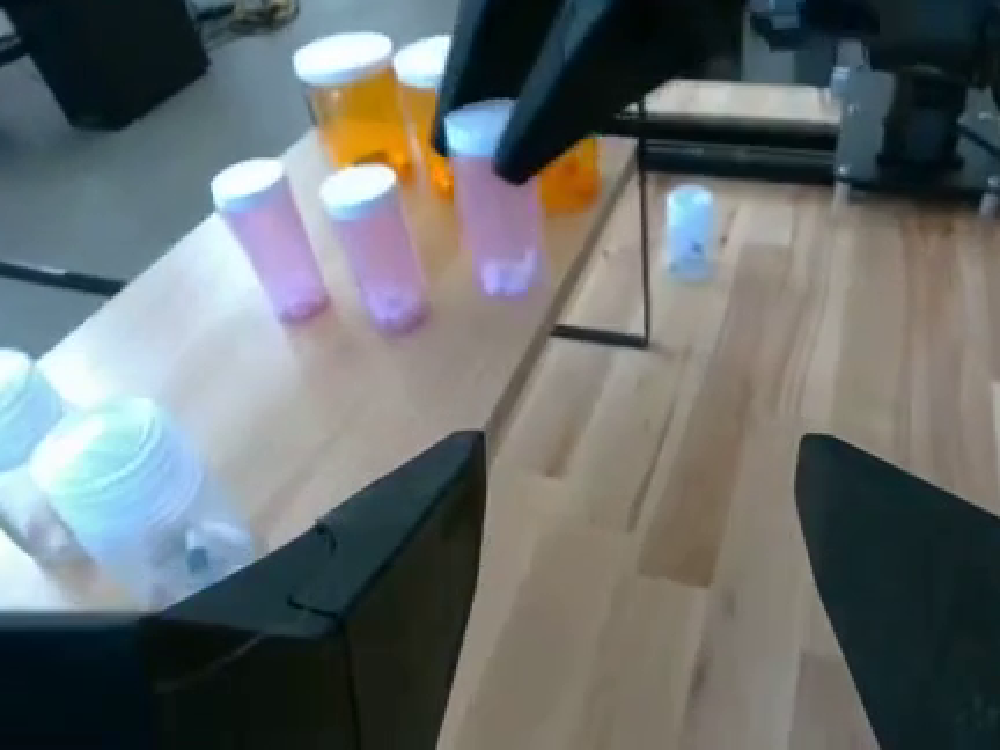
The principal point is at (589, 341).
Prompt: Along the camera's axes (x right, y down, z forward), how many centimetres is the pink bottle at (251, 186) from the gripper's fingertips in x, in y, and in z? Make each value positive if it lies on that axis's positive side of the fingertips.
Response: (-13.2, -7.5, 16.1)

